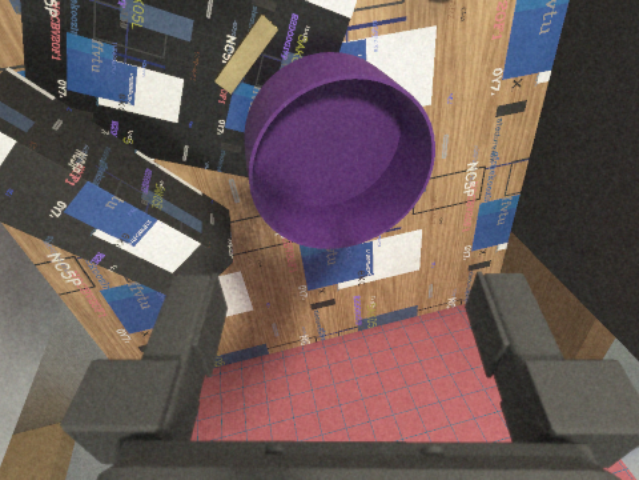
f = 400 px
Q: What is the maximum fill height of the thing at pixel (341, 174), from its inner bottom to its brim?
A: 8 cm.
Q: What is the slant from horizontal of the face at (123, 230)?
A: 0°.
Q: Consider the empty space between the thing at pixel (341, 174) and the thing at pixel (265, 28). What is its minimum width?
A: 2 cm.
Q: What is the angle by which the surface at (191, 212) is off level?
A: 90°.
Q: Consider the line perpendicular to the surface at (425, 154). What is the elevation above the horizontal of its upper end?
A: 1°.
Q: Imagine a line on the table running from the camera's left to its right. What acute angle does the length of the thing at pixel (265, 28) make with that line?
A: 48°.
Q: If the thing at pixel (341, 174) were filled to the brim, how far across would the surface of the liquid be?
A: 19 cm.
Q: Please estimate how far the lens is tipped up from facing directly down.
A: 40°.
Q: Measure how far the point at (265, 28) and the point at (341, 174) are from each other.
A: 19 cm.
